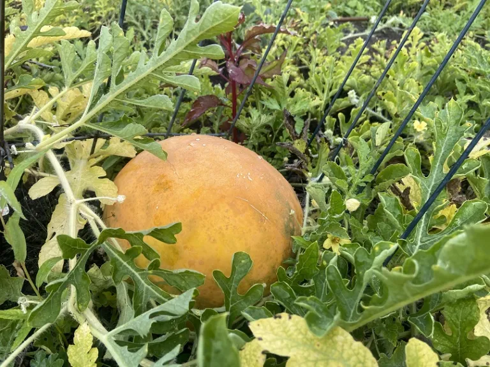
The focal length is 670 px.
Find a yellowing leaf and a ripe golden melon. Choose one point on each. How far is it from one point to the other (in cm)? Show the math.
Yellowing leaf: pixel (80, 176), depth ≈ 84.3 cm
Ripe golden melon: pixel (209, 209), depth ≈ 79.1 cm
Difference in the image plane ≈ 17.1 cm
Depth difference = 84.3 − 79.1 = 5.2 cm
Distance = √(difference in the image plane² + depth difference²) = √(17.1² + 5.2²) = 17.9 cm
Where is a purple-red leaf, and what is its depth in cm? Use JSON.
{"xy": [265, 30], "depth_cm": 104.0}
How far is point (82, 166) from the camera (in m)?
0.852
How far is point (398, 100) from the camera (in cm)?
113.9
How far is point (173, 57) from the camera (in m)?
0.739
